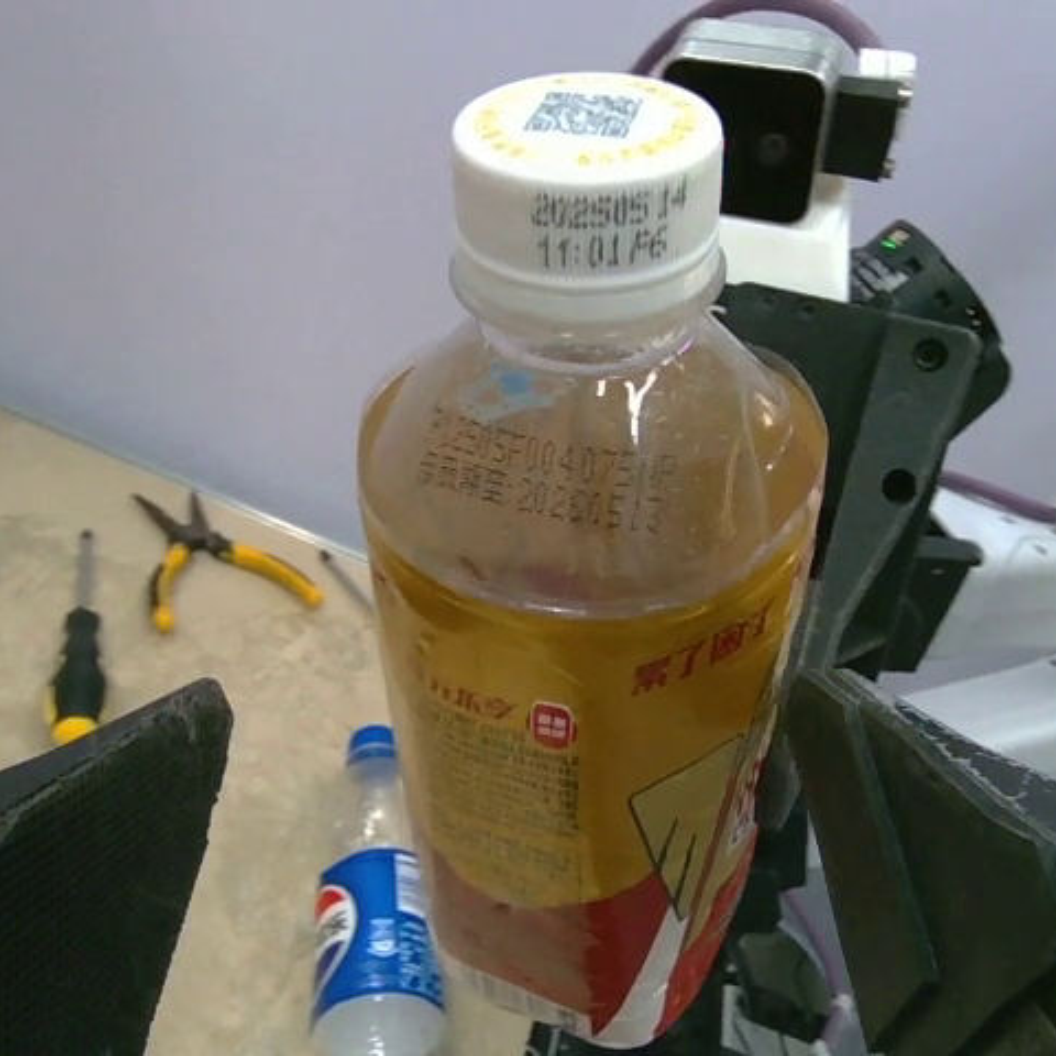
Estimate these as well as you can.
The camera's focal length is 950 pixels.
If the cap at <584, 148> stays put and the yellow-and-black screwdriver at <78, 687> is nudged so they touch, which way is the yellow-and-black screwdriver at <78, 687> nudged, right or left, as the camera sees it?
right

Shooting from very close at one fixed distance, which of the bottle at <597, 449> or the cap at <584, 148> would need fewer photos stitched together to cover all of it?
the cap

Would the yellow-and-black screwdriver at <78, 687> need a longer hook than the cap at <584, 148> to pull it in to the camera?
yes

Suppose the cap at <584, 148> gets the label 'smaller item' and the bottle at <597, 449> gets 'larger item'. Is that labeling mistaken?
no

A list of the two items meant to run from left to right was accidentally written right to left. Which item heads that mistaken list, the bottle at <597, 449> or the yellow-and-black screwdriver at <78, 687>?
the bottle

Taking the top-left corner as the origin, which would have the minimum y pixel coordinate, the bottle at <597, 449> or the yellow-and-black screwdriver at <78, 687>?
the bottle

